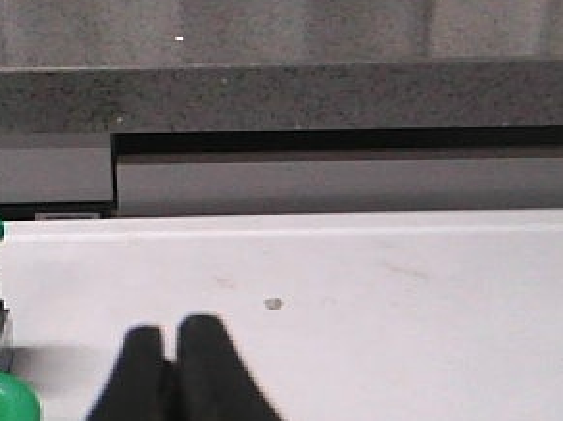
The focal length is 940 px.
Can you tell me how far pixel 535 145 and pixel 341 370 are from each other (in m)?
0.210

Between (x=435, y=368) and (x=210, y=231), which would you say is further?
(x=210, y=231)

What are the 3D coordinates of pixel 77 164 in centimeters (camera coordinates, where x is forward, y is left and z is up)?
(54.4, 11.9, 2.6)

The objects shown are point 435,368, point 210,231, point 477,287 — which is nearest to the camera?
point 435,368

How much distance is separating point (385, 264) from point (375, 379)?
99 mm

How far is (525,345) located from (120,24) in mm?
299

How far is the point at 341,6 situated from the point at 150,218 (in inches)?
7.38

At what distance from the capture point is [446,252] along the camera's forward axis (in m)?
0.536

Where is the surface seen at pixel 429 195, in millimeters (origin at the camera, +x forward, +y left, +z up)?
(579, -87, 10)

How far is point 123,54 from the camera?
0.526 m

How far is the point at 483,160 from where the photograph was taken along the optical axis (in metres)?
0.572

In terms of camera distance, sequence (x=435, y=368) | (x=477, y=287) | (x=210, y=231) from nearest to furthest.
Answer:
(x=435, y=368) → (x=477, y=287) → (x=210, y=231)

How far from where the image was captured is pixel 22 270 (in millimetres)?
505

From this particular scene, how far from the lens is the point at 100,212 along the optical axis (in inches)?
22.24

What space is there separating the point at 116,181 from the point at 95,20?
111 mm

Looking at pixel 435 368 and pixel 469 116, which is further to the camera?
pixel 469 116

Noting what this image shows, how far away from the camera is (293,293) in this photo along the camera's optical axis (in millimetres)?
496

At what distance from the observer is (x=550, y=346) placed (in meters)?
0.465

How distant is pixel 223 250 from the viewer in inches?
20.89

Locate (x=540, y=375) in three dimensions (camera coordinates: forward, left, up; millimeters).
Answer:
(446, -113, -72)

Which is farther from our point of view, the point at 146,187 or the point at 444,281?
the point at 146,187

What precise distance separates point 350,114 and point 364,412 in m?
0.179

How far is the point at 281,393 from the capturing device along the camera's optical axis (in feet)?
1.399
